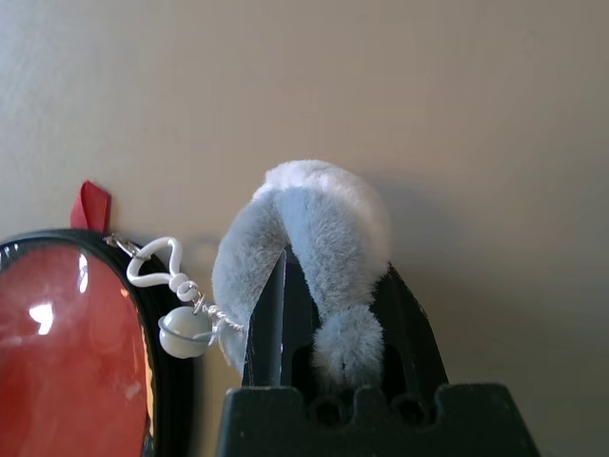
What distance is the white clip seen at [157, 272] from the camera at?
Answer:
I'd estimate 0.174 m.
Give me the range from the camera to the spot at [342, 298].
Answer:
Around 0.094 m.
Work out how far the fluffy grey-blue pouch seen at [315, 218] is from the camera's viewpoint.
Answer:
Somewhere near 0.106 m.
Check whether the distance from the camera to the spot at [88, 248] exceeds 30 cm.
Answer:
no
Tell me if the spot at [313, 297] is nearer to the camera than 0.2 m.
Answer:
yes
